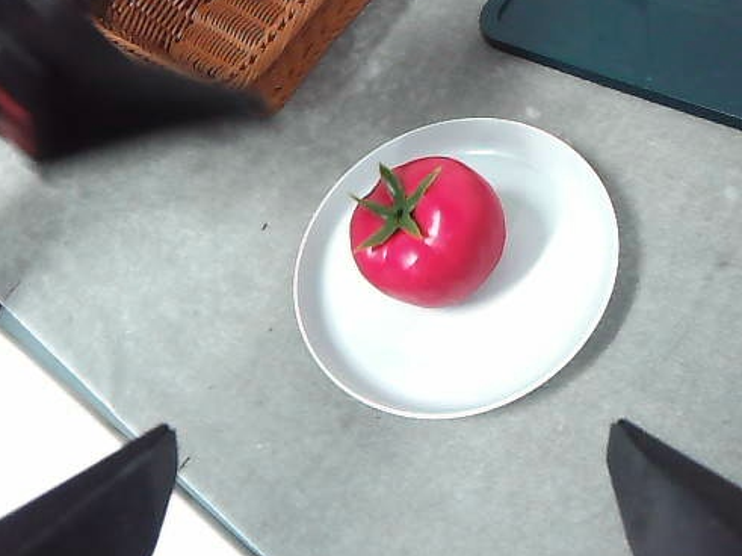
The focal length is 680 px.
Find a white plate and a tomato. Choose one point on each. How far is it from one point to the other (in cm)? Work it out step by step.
White plate: at (473, 357), depth ≈ 36.4 cm
Tomato: at (429, 228), depth ≈ 33.2 cm
Gap across the image ≈ 7.1 cm
Depth gap = 36.4 - 33.2 = 3.2 cm
Distance = sqrt(gap across the image^2 + depth gap^2) = sqrt(7.1^2 + 3.2^2) = 7.8 cm
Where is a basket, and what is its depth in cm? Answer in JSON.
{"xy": [210, 41], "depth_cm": 55.0}
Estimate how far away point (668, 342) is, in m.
0.336
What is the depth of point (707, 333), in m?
0.332
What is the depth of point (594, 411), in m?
0.334
